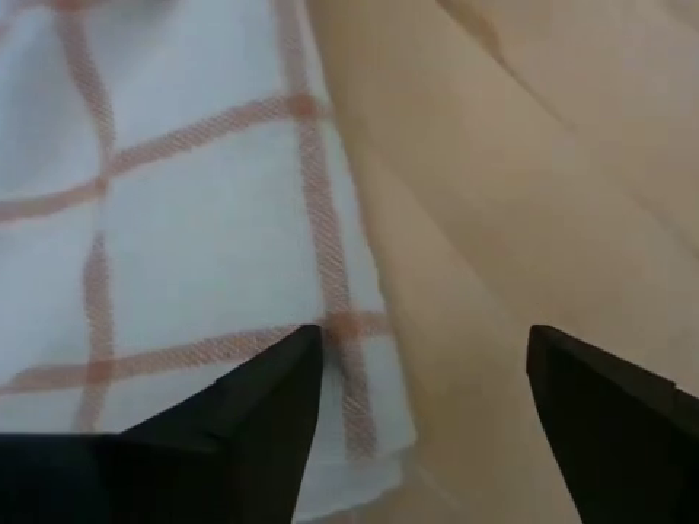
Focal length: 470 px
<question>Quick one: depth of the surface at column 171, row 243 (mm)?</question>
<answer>approx. 130 millimetres</answer>
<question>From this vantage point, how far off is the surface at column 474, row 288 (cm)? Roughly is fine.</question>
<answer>approx. 13 centimetres</answer>
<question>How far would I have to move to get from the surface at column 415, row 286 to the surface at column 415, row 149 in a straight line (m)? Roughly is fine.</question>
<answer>approx. 0.04 metres</answer>
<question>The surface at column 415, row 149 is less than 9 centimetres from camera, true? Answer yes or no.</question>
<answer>no</answer>
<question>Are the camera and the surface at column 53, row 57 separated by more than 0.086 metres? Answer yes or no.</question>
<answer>yes</answer>
